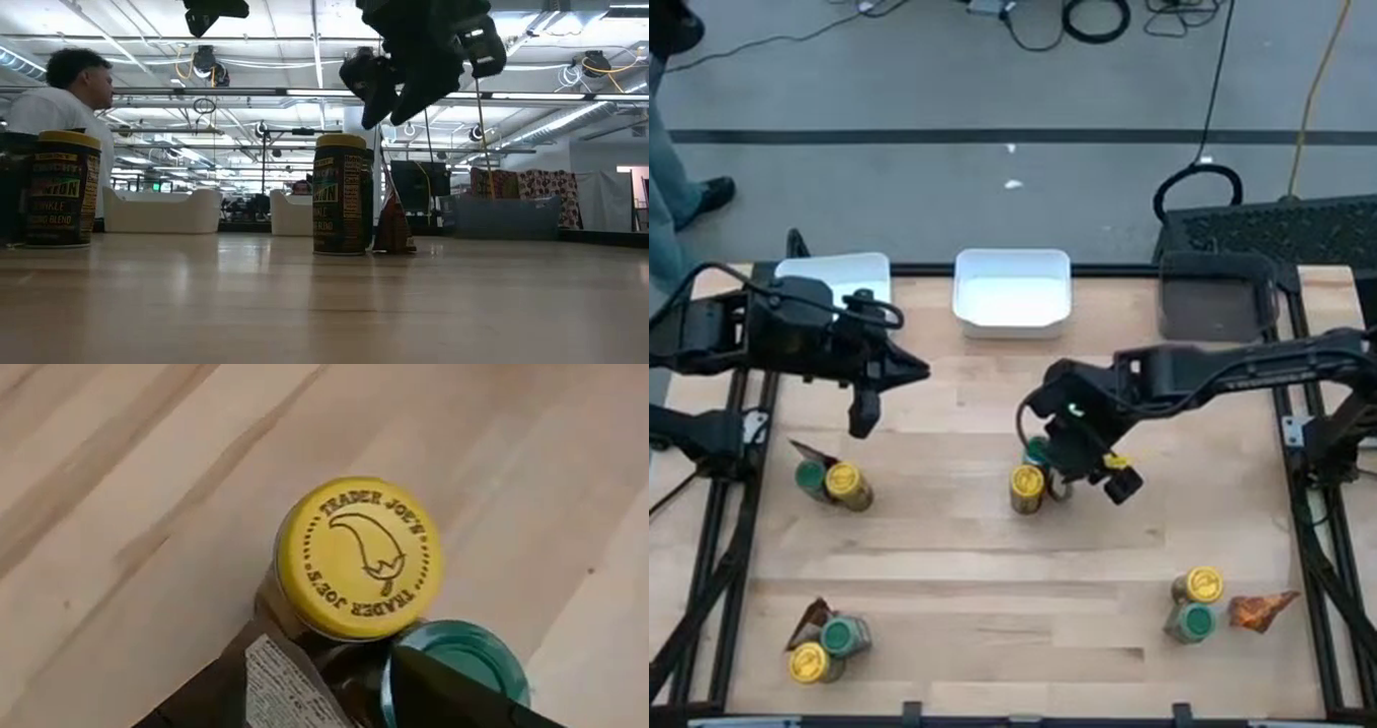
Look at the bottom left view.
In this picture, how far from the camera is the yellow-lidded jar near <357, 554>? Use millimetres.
135 millimetres from the camera.
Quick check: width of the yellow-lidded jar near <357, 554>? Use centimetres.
Around 5.0 centimetres, I'd say.
